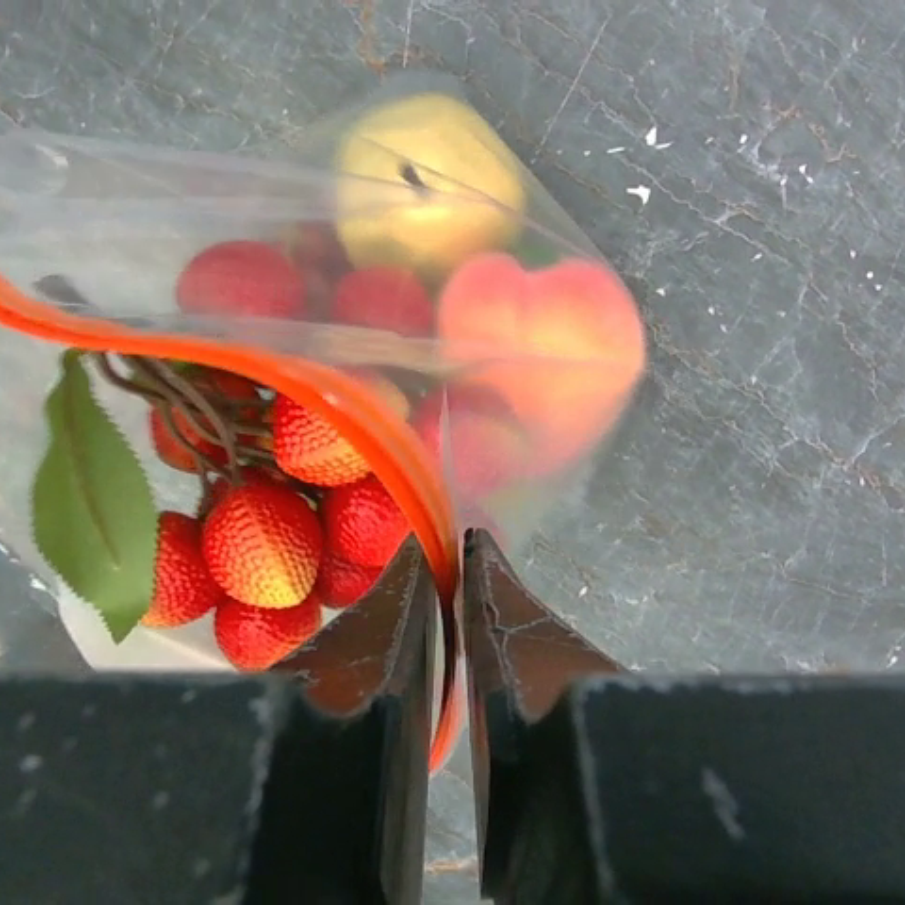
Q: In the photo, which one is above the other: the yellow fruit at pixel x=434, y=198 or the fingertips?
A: the yellow fruit at pixel x=434, y=198
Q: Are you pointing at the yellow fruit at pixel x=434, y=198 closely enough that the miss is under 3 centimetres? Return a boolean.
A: false
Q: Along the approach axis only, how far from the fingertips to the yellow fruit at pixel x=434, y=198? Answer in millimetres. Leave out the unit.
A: 210
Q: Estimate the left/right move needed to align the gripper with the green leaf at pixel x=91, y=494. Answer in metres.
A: left: 0.097
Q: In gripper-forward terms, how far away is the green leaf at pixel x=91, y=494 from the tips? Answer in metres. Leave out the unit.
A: 0.035
